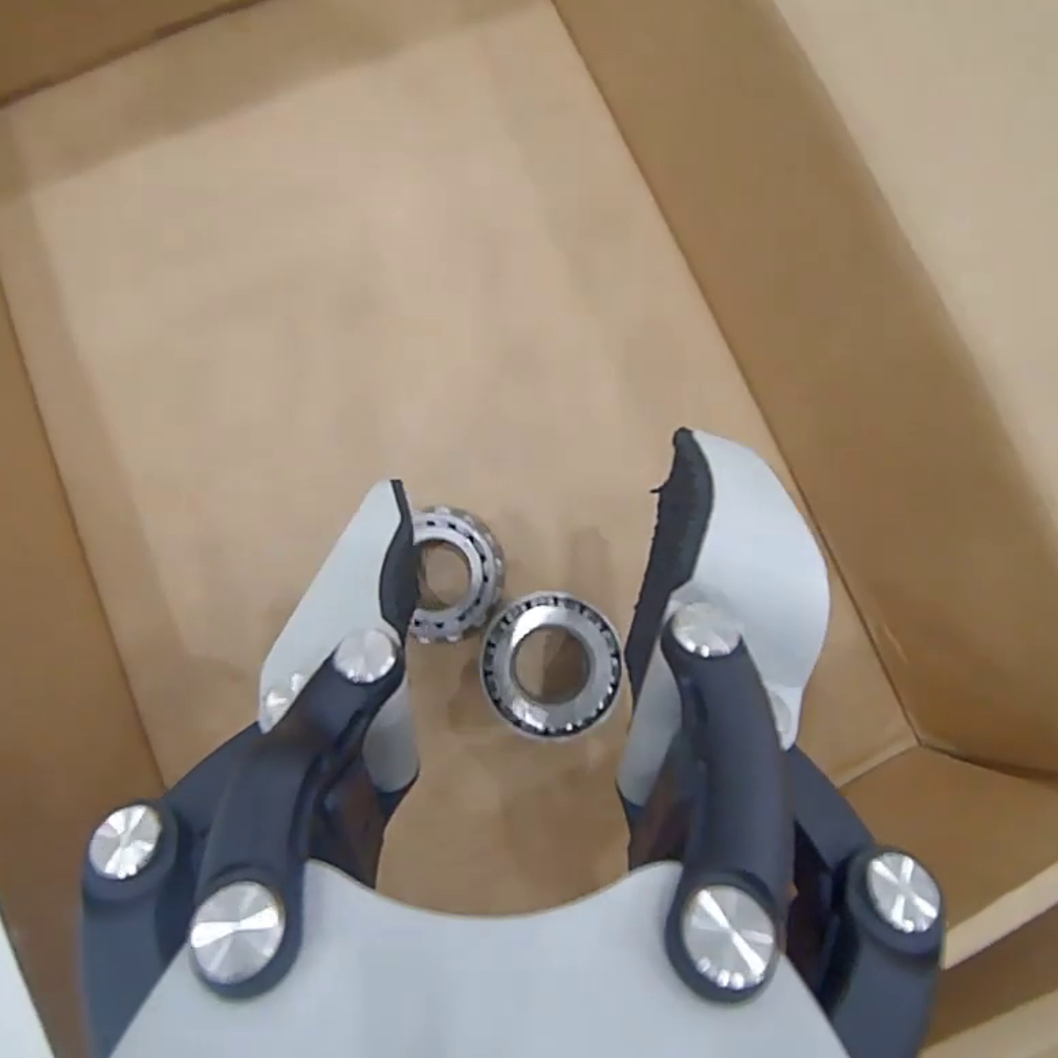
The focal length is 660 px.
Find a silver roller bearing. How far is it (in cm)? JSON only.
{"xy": [531, 709], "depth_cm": 16.7}
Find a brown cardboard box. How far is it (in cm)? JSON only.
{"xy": [235, 175], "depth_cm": 19.8}
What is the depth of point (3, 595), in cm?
14.6
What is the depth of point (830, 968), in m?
0.061
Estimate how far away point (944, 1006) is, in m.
0.118
